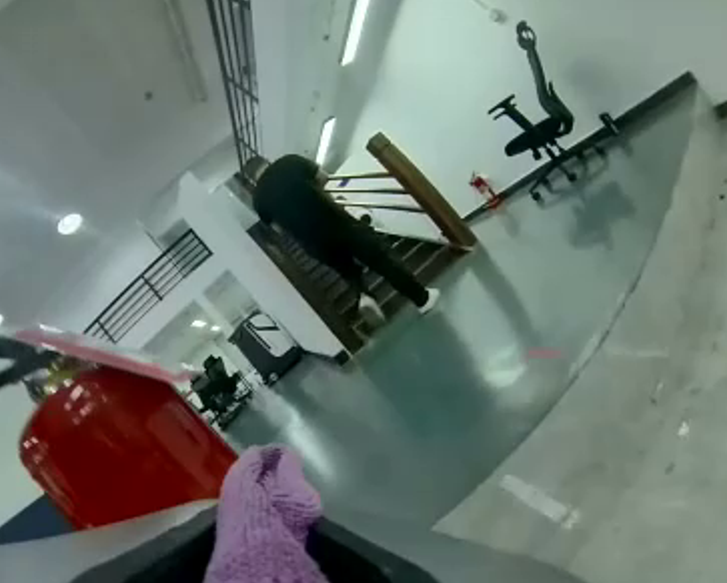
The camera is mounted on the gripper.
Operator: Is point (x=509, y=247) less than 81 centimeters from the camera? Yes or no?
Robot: No
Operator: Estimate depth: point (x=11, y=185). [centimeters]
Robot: ~286.2 centimeters
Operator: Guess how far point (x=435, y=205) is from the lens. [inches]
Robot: ~101.1 inches
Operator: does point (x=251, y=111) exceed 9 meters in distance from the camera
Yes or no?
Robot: No
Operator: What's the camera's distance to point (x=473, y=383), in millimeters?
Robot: ~896 millimeters
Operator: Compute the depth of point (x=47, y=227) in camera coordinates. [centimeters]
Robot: ~390.0 centimeters
